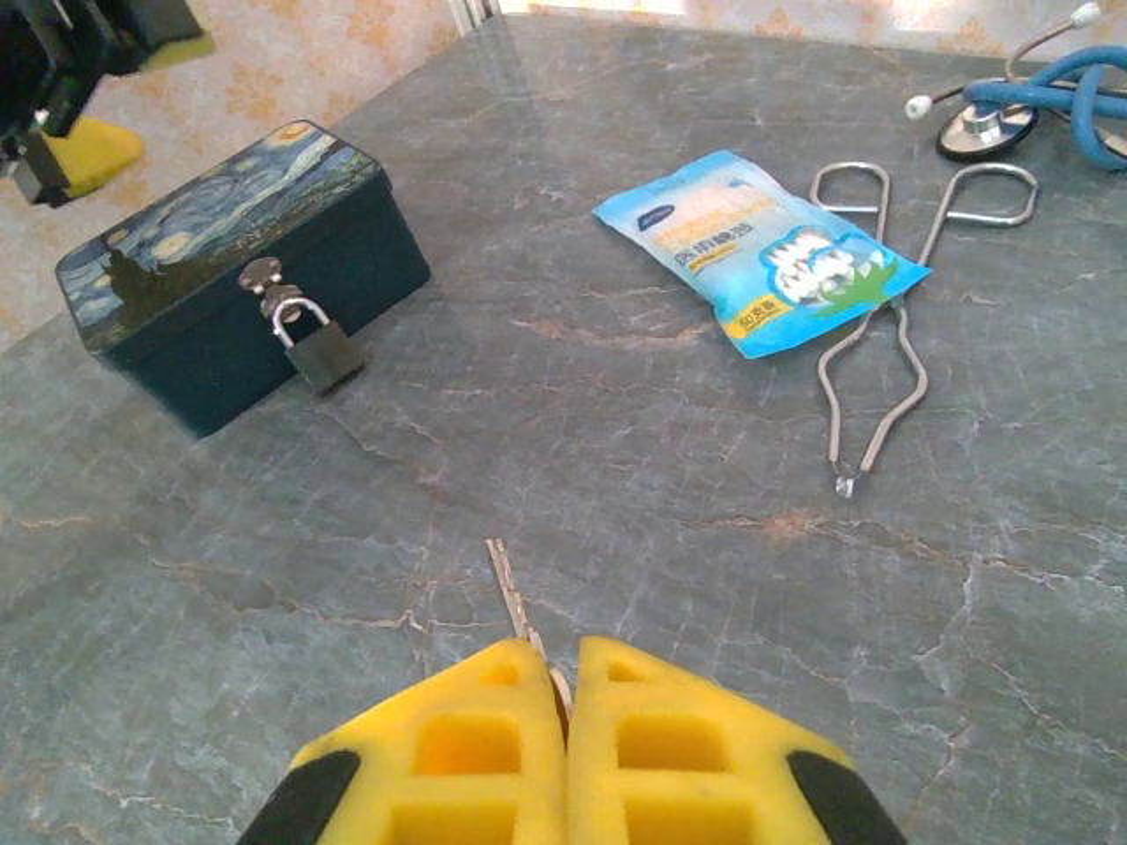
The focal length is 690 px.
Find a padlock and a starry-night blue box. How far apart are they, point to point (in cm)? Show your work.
Padlock: at (326, 356), depth ≈ 36.5 cm
Starry-night blue box: at (159, 303), depth ≈ 33.3 cm
Gap across the image ≈ 7.5 cm
Depth gap = 36.5 − 33.3 = 3.2 cm
Total distance = √(gap across the image² + depth gap²) = √(7.5² + 3.2²) = 8.2 cm
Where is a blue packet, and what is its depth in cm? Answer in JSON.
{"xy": [788, 271], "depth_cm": 31.6}
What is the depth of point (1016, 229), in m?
0.32
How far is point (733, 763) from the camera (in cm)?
6.4
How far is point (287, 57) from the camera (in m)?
0.64
